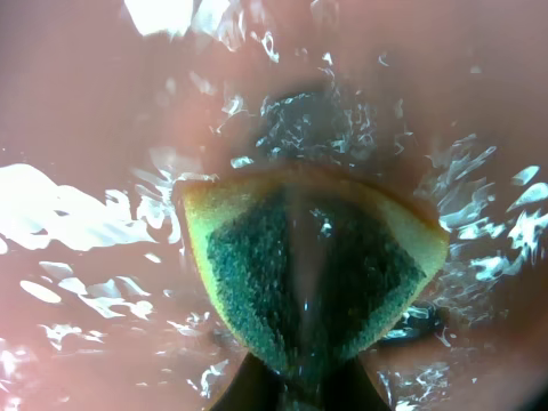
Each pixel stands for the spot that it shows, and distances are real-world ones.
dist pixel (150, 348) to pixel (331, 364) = 0.059 m
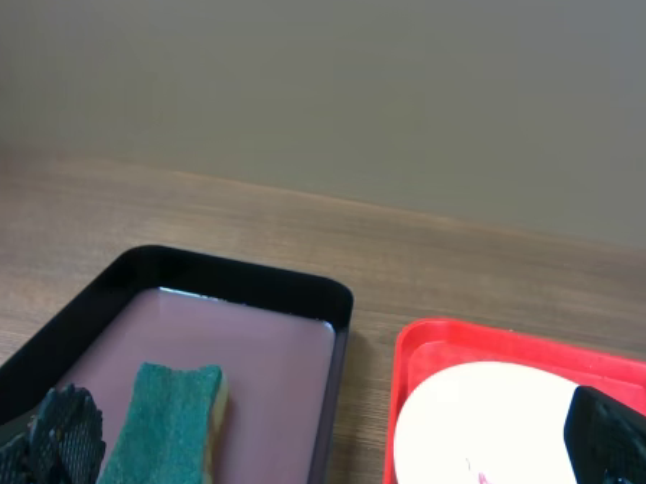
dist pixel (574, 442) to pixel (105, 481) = 0.215 m
